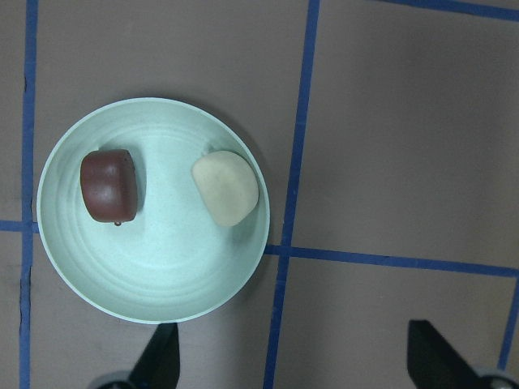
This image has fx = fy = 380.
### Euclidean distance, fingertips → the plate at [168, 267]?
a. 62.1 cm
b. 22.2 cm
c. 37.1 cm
b.

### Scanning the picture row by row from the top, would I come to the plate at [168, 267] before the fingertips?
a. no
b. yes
b.

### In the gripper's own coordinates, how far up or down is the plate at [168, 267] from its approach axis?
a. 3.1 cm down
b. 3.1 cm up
a.

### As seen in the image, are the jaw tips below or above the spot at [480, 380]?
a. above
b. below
a.

